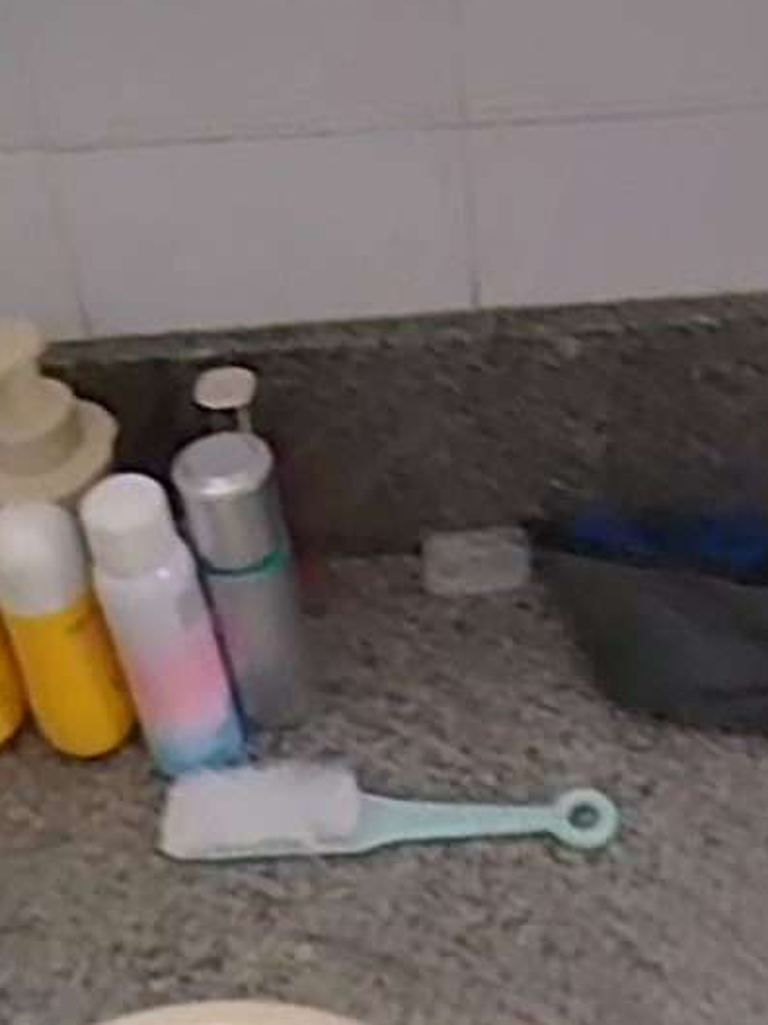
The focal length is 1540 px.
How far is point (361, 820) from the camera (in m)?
0.695
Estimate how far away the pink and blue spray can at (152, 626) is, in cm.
71.3
